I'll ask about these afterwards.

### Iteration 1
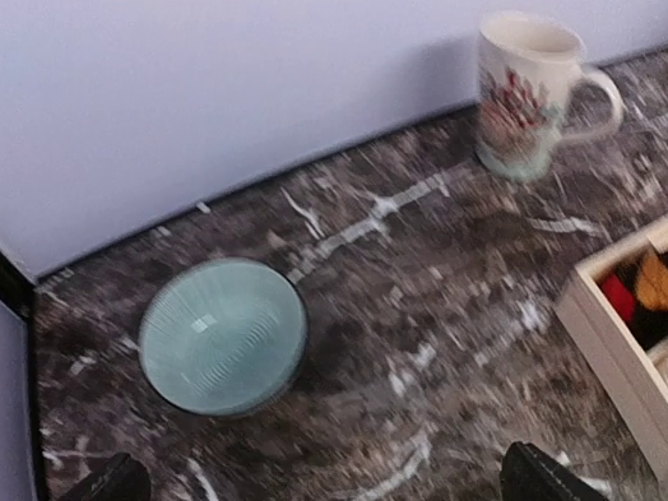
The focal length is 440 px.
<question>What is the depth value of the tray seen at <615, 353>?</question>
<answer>24.5 centimetres</answer>
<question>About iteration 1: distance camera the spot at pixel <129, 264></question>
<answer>38.6 centimetres</answer>
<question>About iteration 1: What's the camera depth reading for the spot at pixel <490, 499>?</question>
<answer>23.3 centimetres</answer>

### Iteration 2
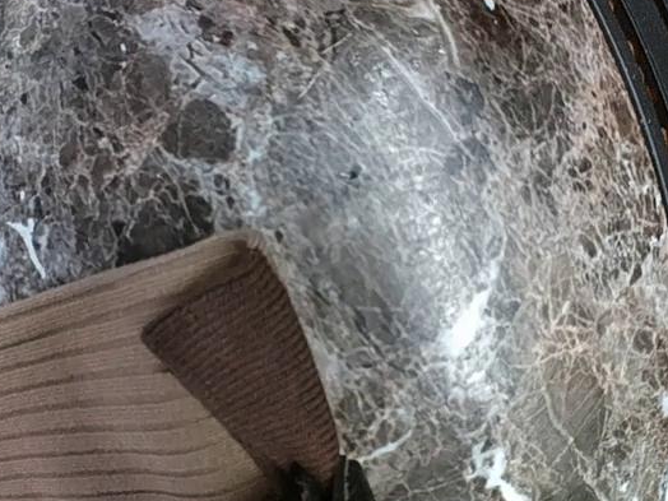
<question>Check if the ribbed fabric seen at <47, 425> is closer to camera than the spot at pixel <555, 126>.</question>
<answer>yes</answer>
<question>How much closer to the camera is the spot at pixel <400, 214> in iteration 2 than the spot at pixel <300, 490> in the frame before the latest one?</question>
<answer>14.9 centimetres</answer>

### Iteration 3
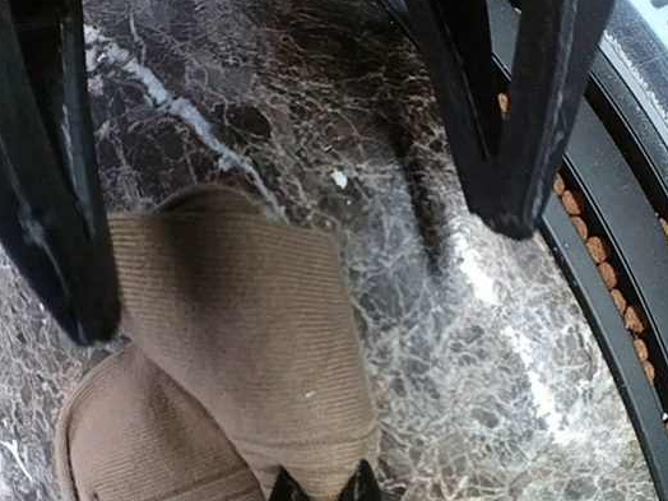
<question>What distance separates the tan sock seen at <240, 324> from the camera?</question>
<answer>7.9 centimetres</answer>
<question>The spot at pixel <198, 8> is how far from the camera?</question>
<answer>13.0 centimetres</answer>
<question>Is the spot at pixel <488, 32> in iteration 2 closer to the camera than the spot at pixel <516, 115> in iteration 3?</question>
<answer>no</answer>
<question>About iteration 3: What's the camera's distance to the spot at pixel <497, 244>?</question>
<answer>11.2 centimetres</answer>
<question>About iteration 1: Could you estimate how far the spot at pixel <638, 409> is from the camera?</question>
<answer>22.9 centimetres</answer>
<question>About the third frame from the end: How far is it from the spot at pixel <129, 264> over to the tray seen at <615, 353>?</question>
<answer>41.2 centimetres</answer>
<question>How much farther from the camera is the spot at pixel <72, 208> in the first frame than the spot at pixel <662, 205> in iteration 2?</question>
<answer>27.0 centimetres</answer>
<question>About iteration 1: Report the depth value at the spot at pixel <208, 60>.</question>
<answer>34.9 centimetres</answer>
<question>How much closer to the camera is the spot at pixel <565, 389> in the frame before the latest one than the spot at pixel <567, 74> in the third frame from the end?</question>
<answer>19.1 centimetres</answer>
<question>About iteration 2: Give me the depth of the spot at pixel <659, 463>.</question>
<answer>11.5 centimetres</answer>
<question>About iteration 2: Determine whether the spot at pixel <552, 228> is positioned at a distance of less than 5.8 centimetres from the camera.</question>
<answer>no</answer>
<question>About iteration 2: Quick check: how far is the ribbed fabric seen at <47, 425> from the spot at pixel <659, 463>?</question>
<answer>19.4 centimetres</answer>
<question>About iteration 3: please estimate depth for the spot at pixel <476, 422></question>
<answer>10.5 centimetres</answer>
